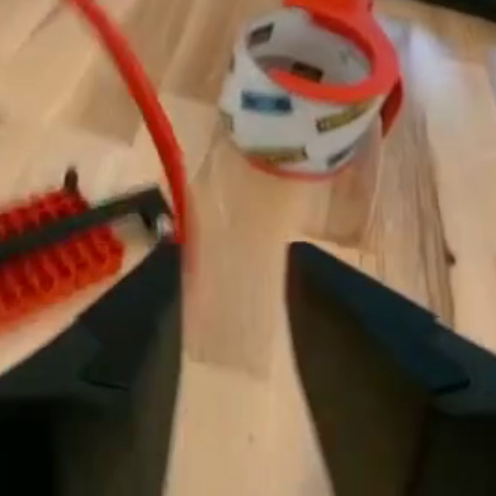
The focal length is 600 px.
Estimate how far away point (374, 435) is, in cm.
6.7
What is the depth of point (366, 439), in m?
0.070
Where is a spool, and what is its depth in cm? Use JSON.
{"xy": [340, 88], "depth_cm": 28.9}
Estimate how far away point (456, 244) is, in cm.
30.5
